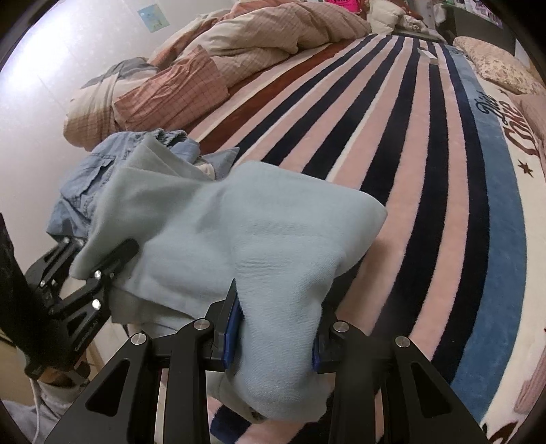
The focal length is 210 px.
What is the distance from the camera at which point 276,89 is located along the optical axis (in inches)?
15.81

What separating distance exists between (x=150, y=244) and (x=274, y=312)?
135 mm

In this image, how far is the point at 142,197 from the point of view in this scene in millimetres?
164

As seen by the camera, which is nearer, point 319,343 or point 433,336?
point 319,343

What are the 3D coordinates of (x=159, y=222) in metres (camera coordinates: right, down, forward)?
(-0.097, -0.009, 0.170)

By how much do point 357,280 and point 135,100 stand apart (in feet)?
1.786

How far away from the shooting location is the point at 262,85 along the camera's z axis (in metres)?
0.440

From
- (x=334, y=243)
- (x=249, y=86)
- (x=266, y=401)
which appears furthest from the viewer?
(x=249, y=86)

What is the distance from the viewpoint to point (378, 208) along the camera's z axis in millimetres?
126

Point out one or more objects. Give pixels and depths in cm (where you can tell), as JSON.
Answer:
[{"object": "blue denim garment", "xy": [85, 184]}, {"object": "light blue fleece pants", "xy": [239, 232], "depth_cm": 12.5}, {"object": "heaped pink comforter", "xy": [239, 44]}]

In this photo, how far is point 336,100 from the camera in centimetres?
31.0

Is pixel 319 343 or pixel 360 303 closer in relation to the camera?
pixel 319 343

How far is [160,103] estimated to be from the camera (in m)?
0.369

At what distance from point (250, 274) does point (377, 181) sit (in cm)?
17.5

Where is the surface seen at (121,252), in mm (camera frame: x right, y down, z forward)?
(-125, 17, 148)

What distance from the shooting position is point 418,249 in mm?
149

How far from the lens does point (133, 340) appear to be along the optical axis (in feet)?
0.208

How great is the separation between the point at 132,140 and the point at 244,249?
29.2 centimetres
